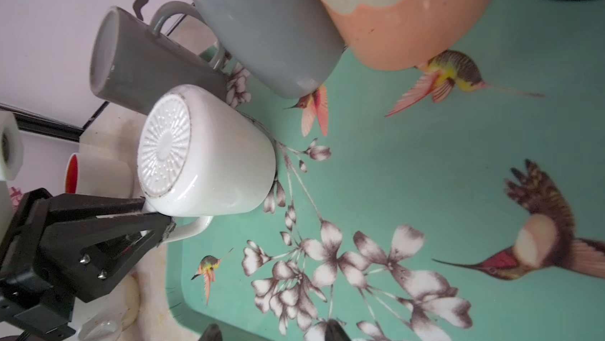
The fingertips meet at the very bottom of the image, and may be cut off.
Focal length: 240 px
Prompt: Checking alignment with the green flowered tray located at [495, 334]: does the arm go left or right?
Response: right

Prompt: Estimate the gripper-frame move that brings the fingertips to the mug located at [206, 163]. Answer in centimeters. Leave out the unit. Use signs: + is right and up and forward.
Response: -4.7, 3.4, 9.7

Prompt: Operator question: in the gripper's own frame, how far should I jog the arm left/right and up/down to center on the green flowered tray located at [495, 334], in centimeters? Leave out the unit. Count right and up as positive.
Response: 12.1, -3.2

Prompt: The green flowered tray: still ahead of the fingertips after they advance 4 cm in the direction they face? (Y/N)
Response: N

